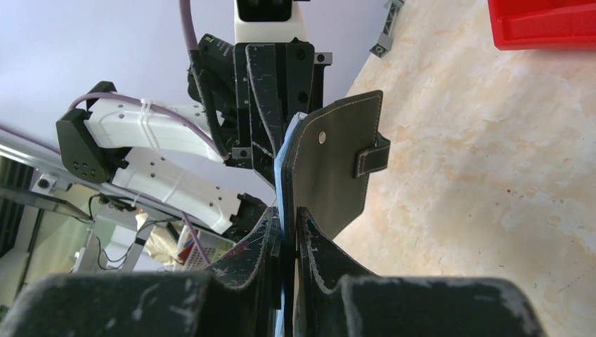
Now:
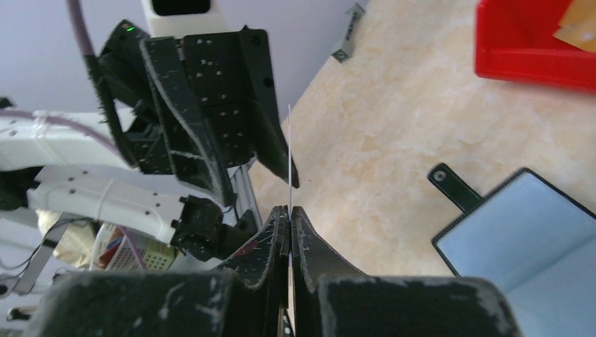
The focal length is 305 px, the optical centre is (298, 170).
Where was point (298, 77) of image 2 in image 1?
[342, 77]
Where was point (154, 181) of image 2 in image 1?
[218, 186]
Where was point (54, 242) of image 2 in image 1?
[143, 240]
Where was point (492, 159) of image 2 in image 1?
[516, 136]
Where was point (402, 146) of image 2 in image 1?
[431, 133]
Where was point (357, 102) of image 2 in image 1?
[393, 94]
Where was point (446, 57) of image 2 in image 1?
[477, 35]
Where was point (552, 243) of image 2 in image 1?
[575, 222]
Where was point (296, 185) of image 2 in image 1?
moved
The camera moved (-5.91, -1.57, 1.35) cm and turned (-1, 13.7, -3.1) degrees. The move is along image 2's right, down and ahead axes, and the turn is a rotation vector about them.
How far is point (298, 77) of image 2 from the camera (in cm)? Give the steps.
Same point in image 1: (342, 77)
Lens distortion: small
Corrected for the turn = (342, 77) rotated by (1, -13.7, 3.1) degrees = (274, 72)
Shift in x = 274 - 298 = -24 px
Pixels from centre = 274 - 298 = -24 px
Depth = (focal length · move right - pixels from centre · move ahead) / shift = (305 · (-5.91) - (-24) · 1.35) / (-24) = (-1802.55 - (-32.4)) / (-24) = -1770.15 / (-24) = 73.8 cm
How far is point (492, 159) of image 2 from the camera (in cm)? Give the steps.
Same point in image 1: (516, 136)
Lens distortion: small
Corrected for the turn = (516, 136) rotated by (1, -13.7, 3.1) degrees = (422, 144)
Shift in x = 422 - 492 = -70 px
Pixels from centre = 422 - 298 = 124 px
Depth = (focal length · move right - pixels from centre · move ahead) / shift = (305 · (-5.91) - 124 · 1.35) / (-70) = (-1802.55 - 167.4) / (-70) = -1969.95 / (-70) = 28.1 cm
